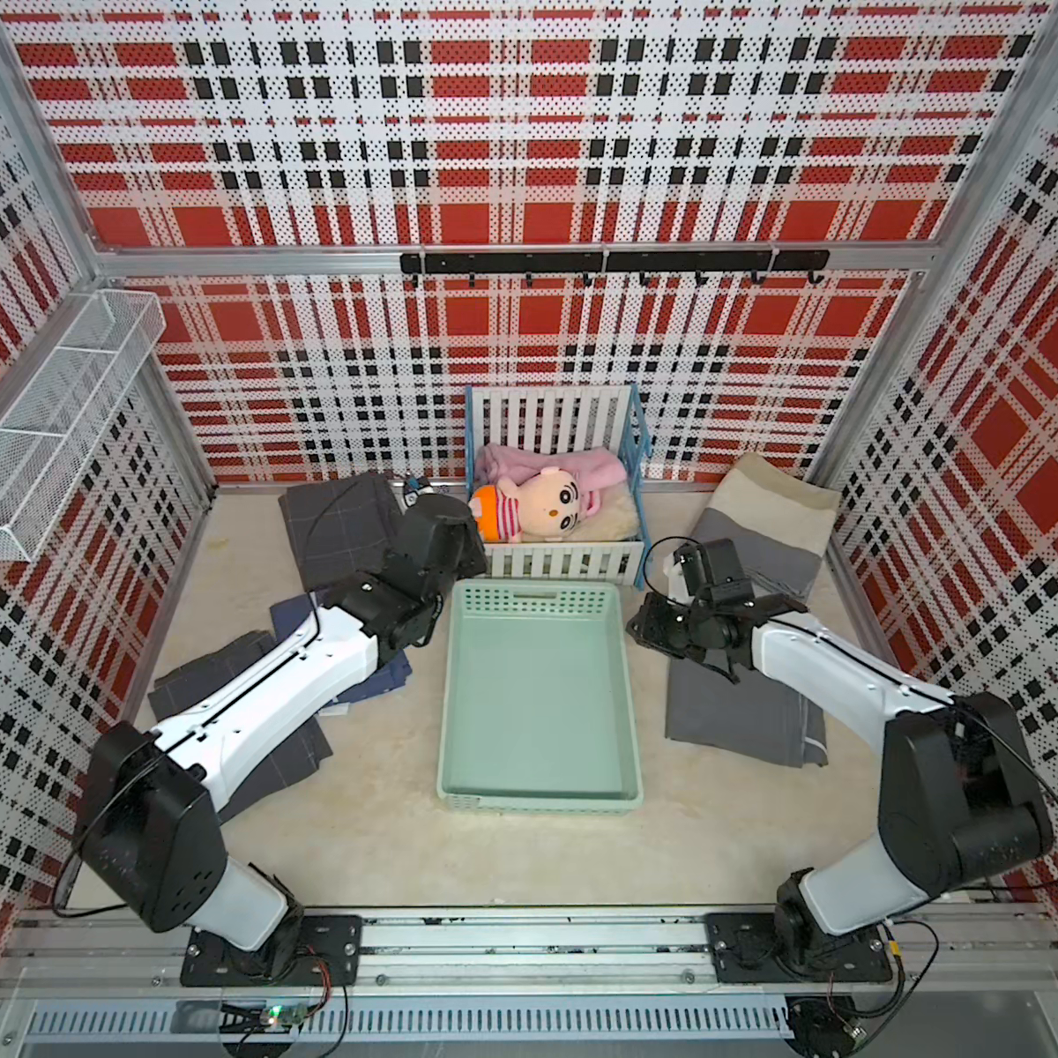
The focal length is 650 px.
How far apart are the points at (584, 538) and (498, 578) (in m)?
0.158
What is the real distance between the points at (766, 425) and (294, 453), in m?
0.885
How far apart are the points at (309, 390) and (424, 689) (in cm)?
55.4
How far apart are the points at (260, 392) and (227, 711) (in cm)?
78.7
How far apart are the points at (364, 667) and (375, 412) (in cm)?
71.2
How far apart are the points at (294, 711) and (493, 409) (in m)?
0.749
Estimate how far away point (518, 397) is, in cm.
110.9
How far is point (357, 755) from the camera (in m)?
0.906
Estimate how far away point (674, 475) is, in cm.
128.0
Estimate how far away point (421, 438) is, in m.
1.221
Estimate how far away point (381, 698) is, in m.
0.965
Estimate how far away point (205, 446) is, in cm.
121.6
